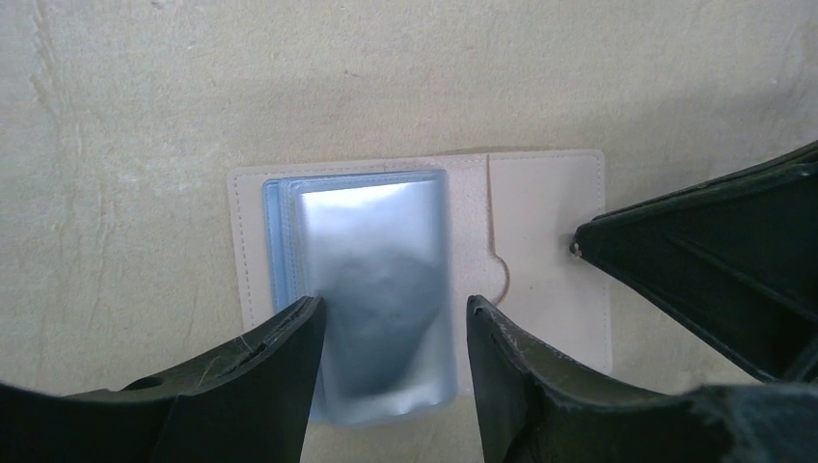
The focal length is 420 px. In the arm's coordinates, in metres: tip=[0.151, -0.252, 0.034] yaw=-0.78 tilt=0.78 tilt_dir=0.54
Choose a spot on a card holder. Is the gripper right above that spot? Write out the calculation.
Card holder: at (545, 217)
Spot straight below the gripper: (388, 298)
Error right in the picture ≈ 0.073 m
Error up in the picture ≈ 0.030 m
Picture right, in the arm's axes = (cos(yaw), sin(yaw)) = (cos(-0.78), sin(-0.78)) = (0.711, -0.703)
Picture up, in the arm's axes = (-sin(yaw), cos(yaw)) = (0.703, 0.711)
Move = error right × picture right + error up × picture up = 0.073 × (0.711, -0.703) + 0.030 × (0.703, 0.711) = (0.073, -0.030) m
New position = tip + move = (0.151, -0.252) + (0.073, -0.030) = (0.224, -0.282) m
Length of the move = √(0.073² + (-0.030)²) = 0.079 m
Lined up (within 0.02 m)? 0.079 ≥ 0.02, so no
